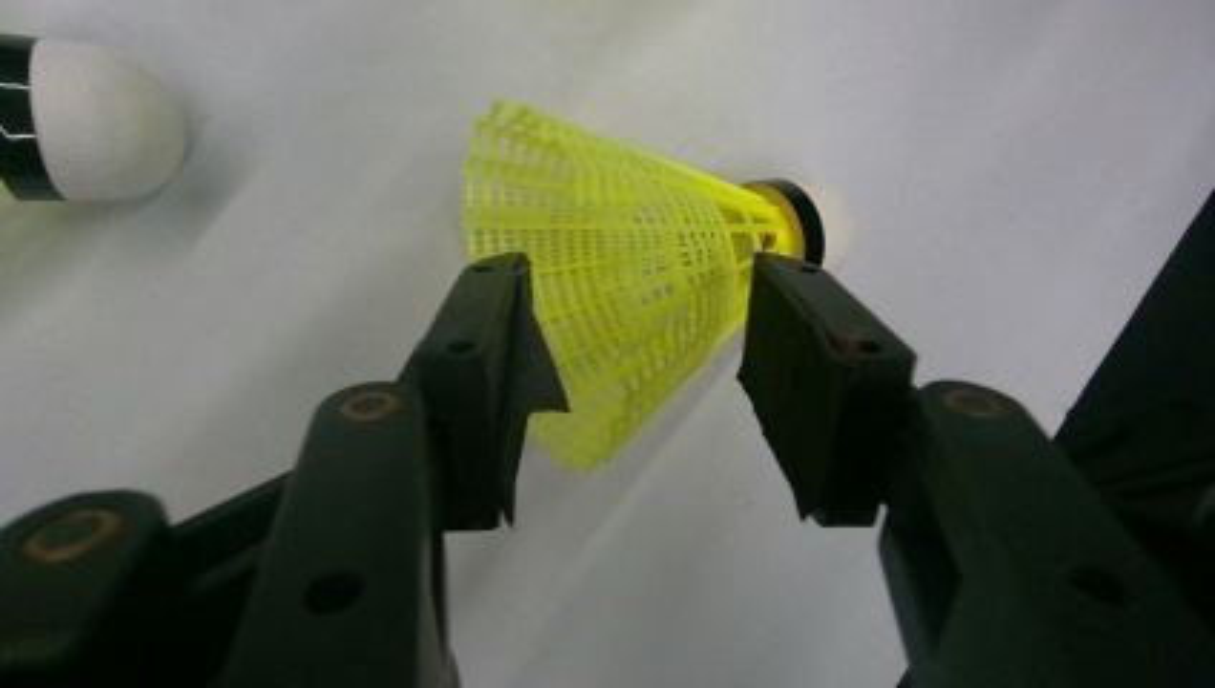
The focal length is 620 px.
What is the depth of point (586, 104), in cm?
13.9
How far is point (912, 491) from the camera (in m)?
0.073
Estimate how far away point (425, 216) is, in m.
0.133
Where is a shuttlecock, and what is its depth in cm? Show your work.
Pixel: (90, 113)
Endpoints: (93, 47), (93, 199)
Apparent size = 199 − 47 = 152 px
Real size ≈ 2.5 cm
Depth = focal length × real size ÷ apparent size = 620 × 2.5 ÷ 152 = 10.2 cm
